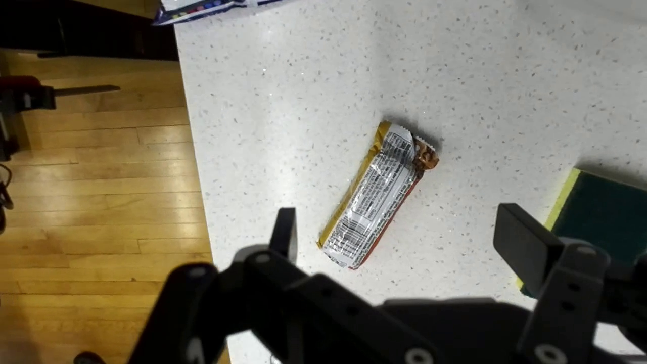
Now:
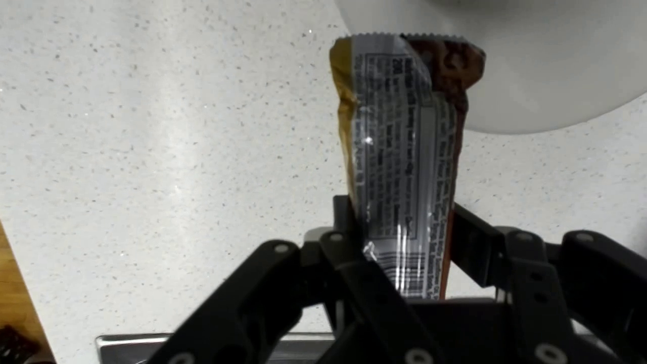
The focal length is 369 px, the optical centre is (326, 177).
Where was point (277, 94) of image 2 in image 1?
[437, 76]
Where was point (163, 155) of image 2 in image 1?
[337, 150]
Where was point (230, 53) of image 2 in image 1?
[395, 47]
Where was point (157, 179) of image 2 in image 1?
[332, 174]
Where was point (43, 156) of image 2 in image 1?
[245, 162]
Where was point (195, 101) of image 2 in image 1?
[365, 95]
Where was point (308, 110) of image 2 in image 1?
[466, 88]
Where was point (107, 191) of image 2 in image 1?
[290, 191]
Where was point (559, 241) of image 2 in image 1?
out of view
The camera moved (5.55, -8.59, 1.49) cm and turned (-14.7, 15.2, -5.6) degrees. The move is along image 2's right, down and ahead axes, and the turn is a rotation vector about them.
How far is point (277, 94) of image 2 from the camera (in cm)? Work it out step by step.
Same point in image 1: (437, 76)
Lens distortion: small
Corrected for the turn = (437, 76) rotated by (14.7, -15.2, 5.6) degrees = (356, -21)
Parallax in y = -21 - 94 = -115 px
Pixels from centre = -21 - 177 = -198 px
Depth = (focal length · move down - pixels from centre · move ahead) / parallax = (369 · (-8.59) - (-198) · 1.49) / (-115) = (-3169.71 - (-295.02)) / (-115) = -2874.69 / (-115) = 25.0 cm
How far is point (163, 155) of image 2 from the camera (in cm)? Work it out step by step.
Same point in image 1: (337, 150)
Lens distortion: small
Corrected for the turn = (337, 150) rotated by (14.7, -15.2, 5.6) degrees = (243, 44)
Parallax in y = 44 - 155 = -111 px
Pixels from centre = 44 - 177 = -133 px
Depth = (focal length · move down - pixels from centre · move ahead) / parallax = (369 · (-8.59) - (-133) · 1.49) / (-111) = (-3169.71 - (-198.17)) / (-111) = -2971.54 / (-111) = 26.8 cm
